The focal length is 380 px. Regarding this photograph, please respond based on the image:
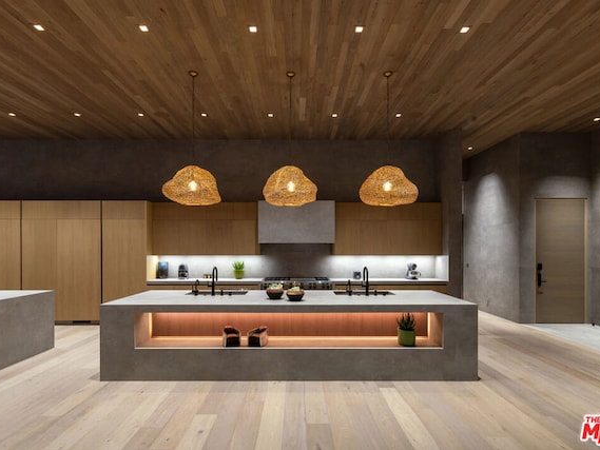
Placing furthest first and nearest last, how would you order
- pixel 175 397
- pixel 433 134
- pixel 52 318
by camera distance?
pixel 433 134 > pixel 52 318 > pixel 175 397

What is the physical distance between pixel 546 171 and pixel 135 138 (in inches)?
300

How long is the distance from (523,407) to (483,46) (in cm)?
338

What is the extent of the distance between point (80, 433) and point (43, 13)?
342 centimetres

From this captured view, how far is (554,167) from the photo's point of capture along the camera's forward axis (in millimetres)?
7013

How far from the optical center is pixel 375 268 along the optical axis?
23.7ft

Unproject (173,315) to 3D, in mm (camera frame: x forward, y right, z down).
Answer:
(4359, -1454, 1041)

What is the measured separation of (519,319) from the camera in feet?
23.0

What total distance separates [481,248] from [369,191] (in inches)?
208

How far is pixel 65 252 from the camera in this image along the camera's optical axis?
6.63m

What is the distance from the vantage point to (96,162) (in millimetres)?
7230

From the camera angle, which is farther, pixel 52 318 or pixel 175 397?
pixel 52 318

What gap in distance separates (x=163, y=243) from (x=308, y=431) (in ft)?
16.0

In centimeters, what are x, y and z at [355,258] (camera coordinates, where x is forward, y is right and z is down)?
(724, 105, 64)

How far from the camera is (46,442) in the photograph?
8.95 feet

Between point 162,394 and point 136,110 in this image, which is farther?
point 136,110

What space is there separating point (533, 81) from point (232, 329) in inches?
179

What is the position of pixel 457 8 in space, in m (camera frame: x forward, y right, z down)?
(3.17, 1.29, -1.78)

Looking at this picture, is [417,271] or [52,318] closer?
[52,318]

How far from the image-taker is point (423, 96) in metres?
5.10

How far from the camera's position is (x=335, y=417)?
3128 millimetres

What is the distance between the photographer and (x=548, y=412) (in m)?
3.28

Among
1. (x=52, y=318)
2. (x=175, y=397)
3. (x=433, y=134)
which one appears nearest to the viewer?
(x=175, y=397)
